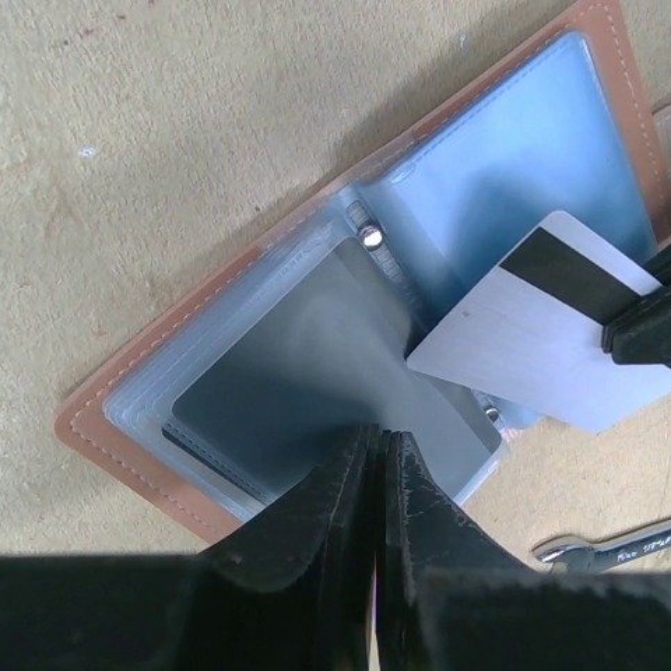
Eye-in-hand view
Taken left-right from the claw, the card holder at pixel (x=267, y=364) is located 23 mm to the left.
